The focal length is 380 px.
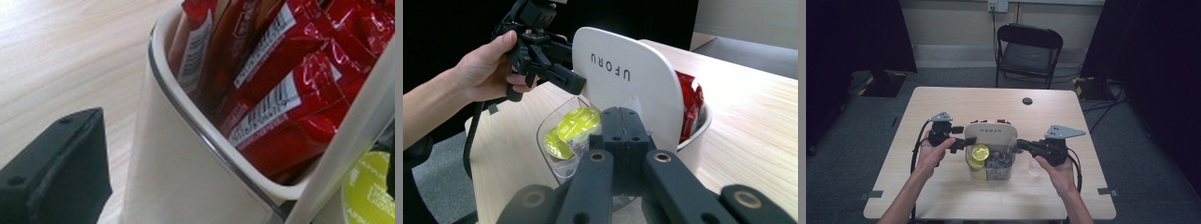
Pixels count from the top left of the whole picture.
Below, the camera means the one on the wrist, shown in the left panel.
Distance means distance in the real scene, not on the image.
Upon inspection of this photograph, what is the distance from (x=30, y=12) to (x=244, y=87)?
23.1cm

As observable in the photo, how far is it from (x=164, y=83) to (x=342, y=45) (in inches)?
2.32

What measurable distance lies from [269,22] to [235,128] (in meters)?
0.040

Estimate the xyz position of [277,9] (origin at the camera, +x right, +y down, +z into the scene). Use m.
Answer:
(0.029, -0.037, 0.133)

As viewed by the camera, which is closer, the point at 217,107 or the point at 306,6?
the point at 306,6

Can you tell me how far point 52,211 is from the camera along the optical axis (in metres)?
0.069

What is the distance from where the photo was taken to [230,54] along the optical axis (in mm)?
137

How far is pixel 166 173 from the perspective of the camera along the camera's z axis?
0.433 ft

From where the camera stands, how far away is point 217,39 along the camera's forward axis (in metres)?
0.134

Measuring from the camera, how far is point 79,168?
0.081m

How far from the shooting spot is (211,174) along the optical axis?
0.108m

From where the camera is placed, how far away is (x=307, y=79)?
10.2 centimetres

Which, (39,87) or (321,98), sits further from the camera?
(39,87)

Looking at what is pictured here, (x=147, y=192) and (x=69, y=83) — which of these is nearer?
(x=147, y=192)

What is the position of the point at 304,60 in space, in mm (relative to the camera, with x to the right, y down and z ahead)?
(30, -14, 104)

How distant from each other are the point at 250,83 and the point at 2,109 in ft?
0.584

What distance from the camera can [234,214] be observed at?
0.357 feet
